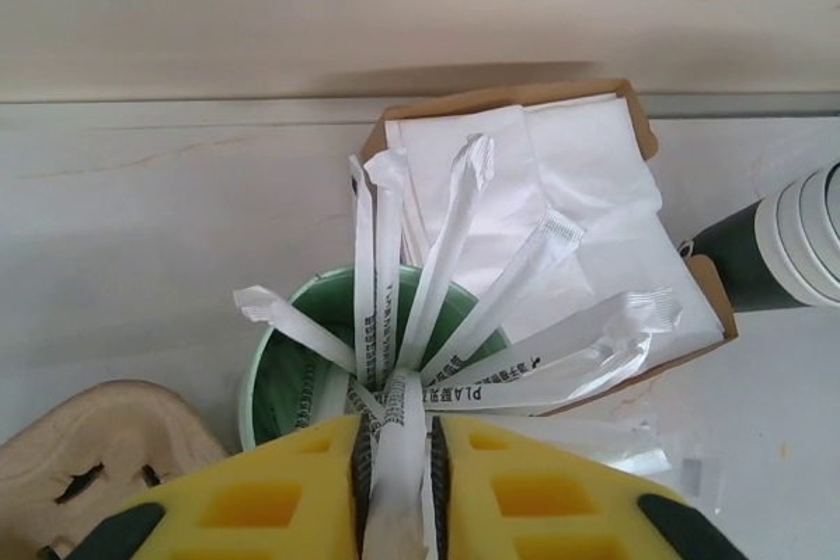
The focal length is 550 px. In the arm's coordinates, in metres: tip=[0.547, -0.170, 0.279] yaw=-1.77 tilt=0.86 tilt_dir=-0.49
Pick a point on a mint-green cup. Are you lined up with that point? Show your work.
Mint-green cup: pixel (268, 395)
Going straight down, the gripper lands at: (267, 447)
Offset right in the picture ≈ -0.013 m
Offset up in the picture ≈ 0.018 m
Picture right, in the arm's axes = (cos(yaw), sin(yaw)) = (cos(-1.77), sin(-1.77)) = (-0.198, -0.980)
Picture up, in the arm's axes = (-sin(yaw), cos(yaw)) = (0.980, -0.198)
Move = offset right × picture right + offset up × picture up = -0.013 × (-0.198, -0.980) + 0.018 × (0.980, -0.198) = (0.020, 0.009) m
Goal = tip + move = (0.547, -0.170) + (0.020, 0.009) = (0.567, -0.161) m
Length of the move = √(0.020² + 0.009²) = 0.022 m
Lined up (within 0.02 m)? 0.022 ≥ 0.02, so no
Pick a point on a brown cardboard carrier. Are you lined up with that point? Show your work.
Brown cardboard carrier: pixel (470, 103)
Going straight down, the gripper lands at: (267, 447)
Offset right in the picture ≈ 0.118 m
Offset up in the picture ≈ 0.221 m
Picture right, in the arm's axes = (cos(yaw), sin(yaw)) = (cos(-1.77), sin(-1.77)) = (-0.198, -0.980)
Picture up, in the arm's axes = (-sin(yaw), cos(yaw)) = (0.980, -0.198)
Move = offset right × picture right + offset up × picture up = 0.118 × (-0.198, -0.980) + 0.221 × (0.980, -0.198) = (0.193, -0.159) m
Goal = tip + move = (0.547, -0.170) + (0.193, -0.159) = (0.740, -0.329) m
Length of the move = √(0.193² + (-0.159)²) = 0.250 m
Lined up (within 0.02 m)? 0.250 ≥ 0.02, so no
